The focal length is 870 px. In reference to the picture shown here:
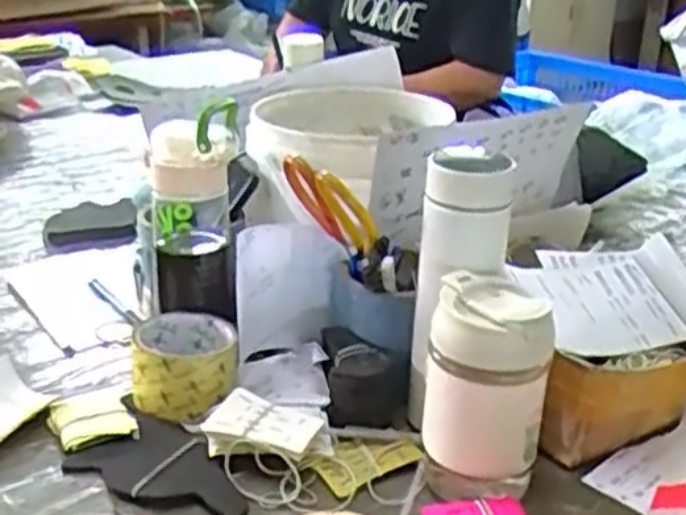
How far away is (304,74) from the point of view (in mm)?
938

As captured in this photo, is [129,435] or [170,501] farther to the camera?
[129,435]

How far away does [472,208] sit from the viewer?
62.0 cm

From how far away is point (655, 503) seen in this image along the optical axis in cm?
62.0

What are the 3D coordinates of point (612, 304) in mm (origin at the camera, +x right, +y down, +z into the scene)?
(228, 40, 741)

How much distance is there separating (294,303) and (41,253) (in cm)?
39.6

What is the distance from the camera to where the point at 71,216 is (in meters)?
1.110

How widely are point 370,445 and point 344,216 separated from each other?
0.188 metres

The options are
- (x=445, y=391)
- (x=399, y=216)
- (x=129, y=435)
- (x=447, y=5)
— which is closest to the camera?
(x=445, y=391)

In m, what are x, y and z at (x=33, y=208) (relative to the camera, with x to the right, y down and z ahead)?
(-0.412, -0.065, 1.147)

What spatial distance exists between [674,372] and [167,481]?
0.387m

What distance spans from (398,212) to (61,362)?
0.338 meters

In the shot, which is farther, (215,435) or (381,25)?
(381,25)

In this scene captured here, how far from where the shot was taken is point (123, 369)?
80.1 centimetres

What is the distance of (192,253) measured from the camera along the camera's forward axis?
75.0cm

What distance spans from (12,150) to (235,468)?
2.863ft

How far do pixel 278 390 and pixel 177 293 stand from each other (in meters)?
0.126

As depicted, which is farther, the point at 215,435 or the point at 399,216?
the point at 399,216

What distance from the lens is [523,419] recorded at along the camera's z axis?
59.6 cm

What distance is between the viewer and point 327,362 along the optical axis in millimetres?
711

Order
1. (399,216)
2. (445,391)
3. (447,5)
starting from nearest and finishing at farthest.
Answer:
(445,391) < (399,216) < (447,5)

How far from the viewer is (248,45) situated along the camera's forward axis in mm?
2791

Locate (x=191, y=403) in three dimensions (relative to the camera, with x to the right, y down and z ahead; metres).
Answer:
(-0.122, 0.117, 0.695)
